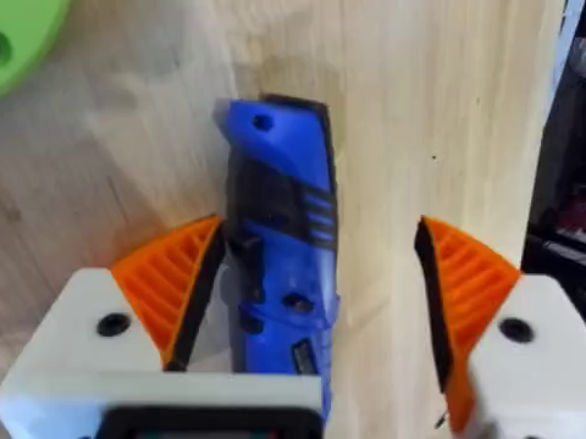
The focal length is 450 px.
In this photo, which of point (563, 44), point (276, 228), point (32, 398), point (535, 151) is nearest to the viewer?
point (32, 398)

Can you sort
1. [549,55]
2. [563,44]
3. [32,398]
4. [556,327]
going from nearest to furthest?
[32,398]
[556,327]
[549,55]
[563,44]

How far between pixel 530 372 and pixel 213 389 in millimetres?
92

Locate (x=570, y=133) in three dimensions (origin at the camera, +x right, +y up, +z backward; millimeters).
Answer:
(1835, 570, -2904)

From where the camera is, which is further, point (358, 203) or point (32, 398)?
point (358, 203)

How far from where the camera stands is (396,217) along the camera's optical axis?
0.302m

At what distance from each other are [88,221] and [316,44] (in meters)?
0.126

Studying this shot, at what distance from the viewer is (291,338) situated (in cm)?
21.3

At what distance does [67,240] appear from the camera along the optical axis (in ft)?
0.539

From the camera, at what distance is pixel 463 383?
136mm

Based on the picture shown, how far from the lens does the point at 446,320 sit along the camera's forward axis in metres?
0.160

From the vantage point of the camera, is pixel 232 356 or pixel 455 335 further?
pixel 232 356

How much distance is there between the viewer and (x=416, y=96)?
0.889ft

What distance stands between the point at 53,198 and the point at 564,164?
349.2 cm

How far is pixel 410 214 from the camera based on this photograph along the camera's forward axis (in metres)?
0.312

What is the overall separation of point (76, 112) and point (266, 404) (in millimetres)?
112

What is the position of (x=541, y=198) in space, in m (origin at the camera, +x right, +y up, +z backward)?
(1.668, 0.144, -2.963)

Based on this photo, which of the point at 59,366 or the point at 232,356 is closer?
the point at 59,366

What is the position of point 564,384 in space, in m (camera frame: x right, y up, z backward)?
(0.079, -0.048, -0.129)

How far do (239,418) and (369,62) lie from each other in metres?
0.188

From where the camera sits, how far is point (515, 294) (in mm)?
163

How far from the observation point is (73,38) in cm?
14.2

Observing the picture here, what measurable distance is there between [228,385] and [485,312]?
9.6 centimetres
